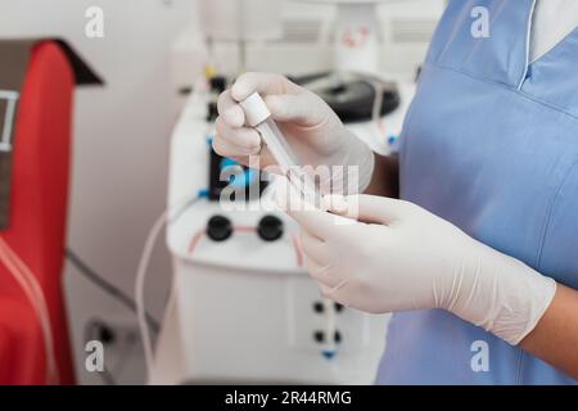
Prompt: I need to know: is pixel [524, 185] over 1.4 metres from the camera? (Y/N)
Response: N

